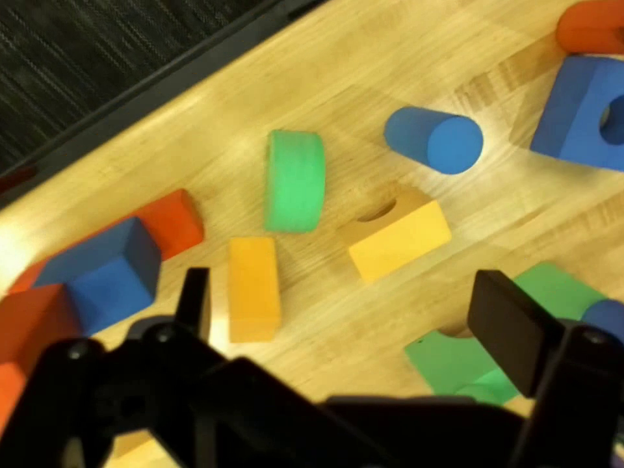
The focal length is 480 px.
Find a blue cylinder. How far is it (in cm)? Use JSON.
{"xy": [452, 143], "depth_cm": 30.1}
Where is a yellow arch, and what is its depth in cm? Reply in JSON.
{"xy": [400, 241], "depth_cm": 36.7}
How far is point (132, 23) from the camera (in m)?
1.164
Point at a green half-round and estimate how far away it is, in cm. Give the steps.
Location: (294, 182)
Opposite edges: (292, 232), (298, 131)
Size in pixels = sqrt((298 - 292)^2 + (232 - 131)^2) = 101 px
Real size: about 7.6 cm
Distance from the camera = focal length * real size / size in pixels = 480 * 7.6 / 101 = 36.1 cm
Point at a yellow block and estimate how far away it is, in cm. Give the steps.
Location: (254, 285)
Opposite edges: (250, 236), (256, 342)
Size in pixels = sqrt((256 - 250)^2 + (342 - 236)^2) = 106 px
Real size: about 9.0 cm
Distance from the camera = focal length * real size / size in pixels = 480 * 9.0 / 106 = 40.8 cm
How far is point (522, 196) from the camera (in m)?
0.405
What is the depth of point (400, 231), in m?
0.364
